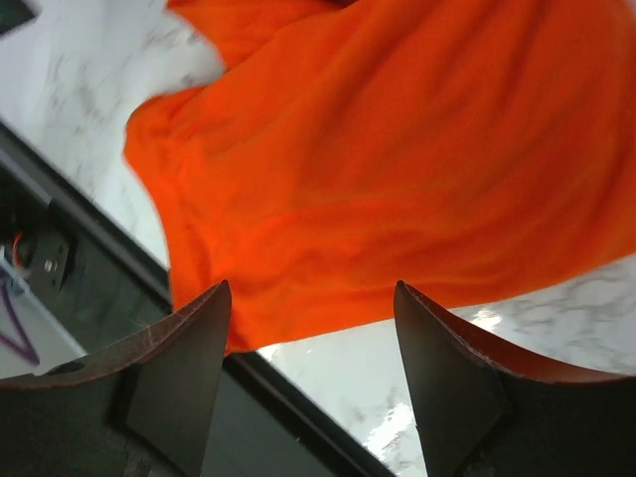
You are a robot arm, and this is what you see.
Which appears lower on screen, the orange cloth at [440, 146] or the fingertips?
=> the fingertips
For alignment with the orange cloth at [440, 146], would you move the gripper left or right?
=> right
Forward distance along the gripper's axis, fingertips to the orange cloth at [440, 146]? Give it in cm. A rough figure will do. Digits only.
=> 7
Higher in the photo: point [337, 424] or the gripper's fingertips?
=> the gripper's fingertips
